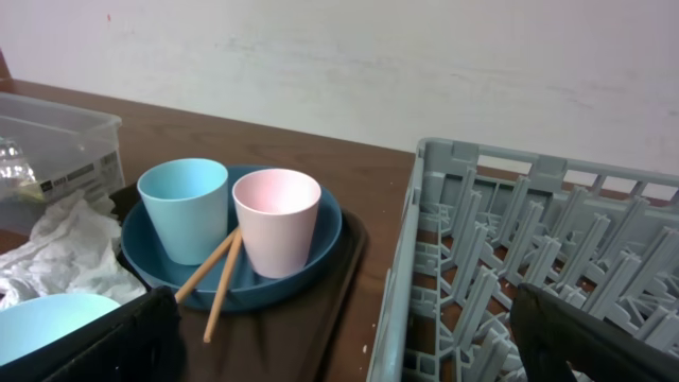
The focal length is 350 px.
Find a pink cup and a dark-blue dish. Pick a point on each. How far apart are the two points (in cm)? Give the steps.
Pink cup: pixel (277, 192), depth ~ 32.7 cm
Dark-blue dish: pixel (256, 291), depth ~ 26.6 cm
Difference across the image ~ 7.6 cm
Depth difference = 32.7 - 26.6 = 6.1 cm
Distance = sqrt(difference across the image**2 + depth difference**2) = sqrt(7.6**2 + 6.1**2) = 9.7 cm
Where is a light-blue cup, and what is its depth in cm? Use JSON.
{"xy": [183, 187], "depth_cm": 33.2}
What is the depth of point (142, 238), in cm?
31.5
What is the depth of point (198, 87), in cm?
67.5
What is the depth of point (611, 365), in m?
0.062
